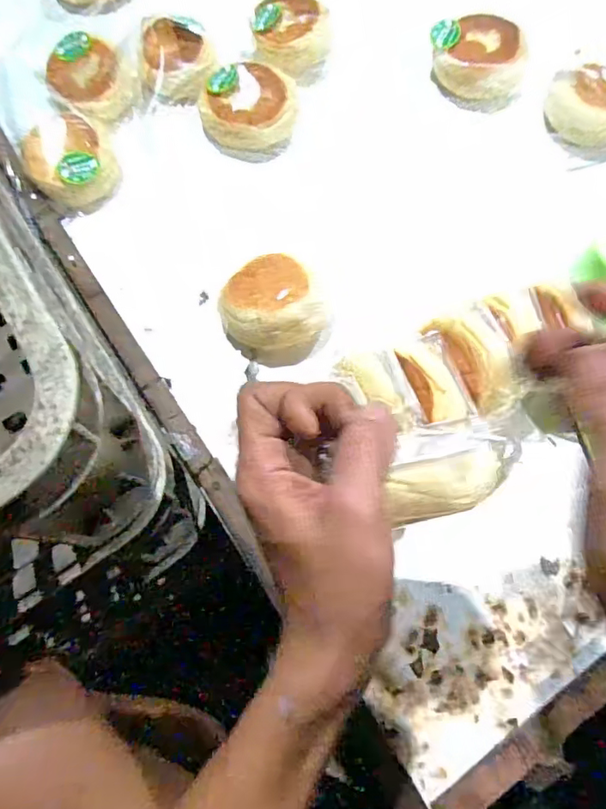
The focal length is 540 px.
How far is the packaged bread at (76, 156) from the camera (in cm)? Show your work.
Endpoints: (49, 118), (96, 210)
Actual size ≈ 10.2 cm
Size in pixels = √((96 − 49)² + (210 − 118)²) = 103 px
Distance = focal length × actual size ÷ size in pixels = 540 × 10.2 ÷ 103 = 53.5 cm
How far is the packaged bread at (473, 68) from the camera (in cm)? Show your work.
Endpoints: (481, 13), (481, 112)
Actual size ≈ 10.3 cm
Size in pixels = 112 − 13 = 99 px
Distance = focal length × actual size ÷ size in pixels = 540 × 10.3 ÷ 99 = 56.2 cm
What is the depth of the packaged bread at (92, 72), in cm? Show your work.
Endpoints: (51, 51), (137, 102)
Actual size ≈ 10.4 cm
Size in pixels = √((137 − 51)² + (102 − 51)²) = 100 px
Distance = focal length × actual size ÷ size in pixels = 540 × 10.4 ÷ 100 = 56.2 cm
